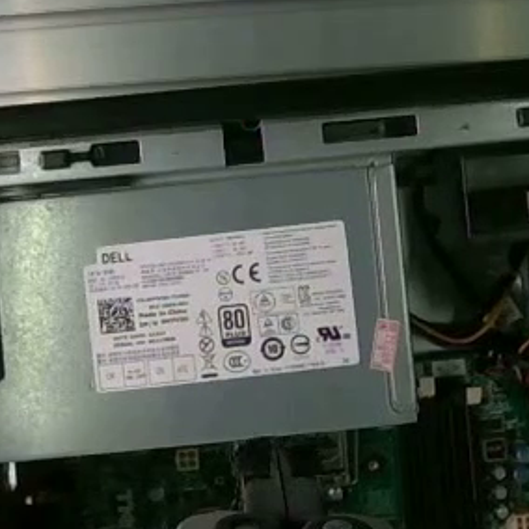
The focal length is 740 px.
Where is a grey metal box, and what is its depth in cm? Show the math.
Location: (47, 412)
Endpoints: (3, 328), (403, 289)
Span in the image = √((403 − 3)² + (328 − 289)²) = 402 px
Actual span ≈ 11.6 cm
Distance from the camera = focal length × actual span / span in the image = 740 × 11.6 / 402 = 21.4 cm
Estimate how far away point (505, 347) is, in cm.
33.4
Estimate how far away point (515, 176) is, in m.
0.22
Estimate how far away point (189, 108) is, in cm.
20.5
